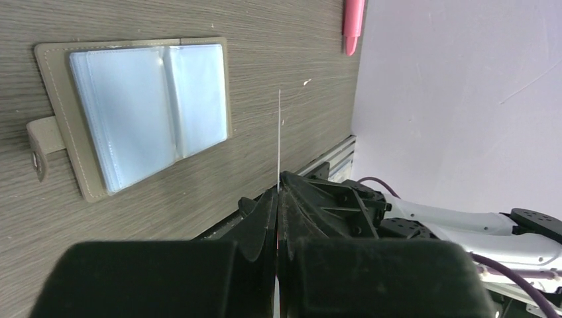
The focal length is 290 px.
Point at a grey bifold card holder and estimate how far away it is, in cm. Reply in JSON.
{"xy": [137, 92], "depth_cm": 20.5}
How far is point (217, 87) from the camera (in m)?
0.275
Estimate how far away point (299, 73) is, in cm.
43.6
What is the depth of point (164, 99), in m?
0.226
